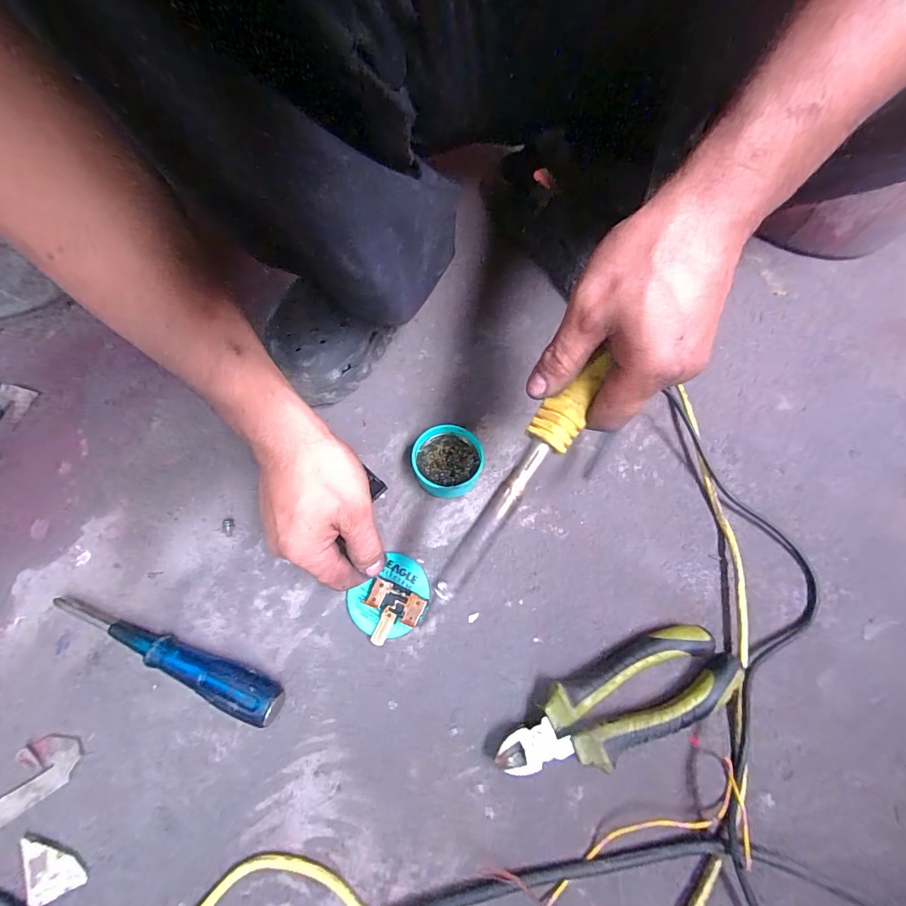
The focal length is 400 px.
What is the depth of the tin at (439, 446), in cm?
35.8
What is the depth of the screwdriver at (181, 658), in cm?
29.6
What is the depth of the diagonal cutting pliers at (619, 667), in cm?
28.4
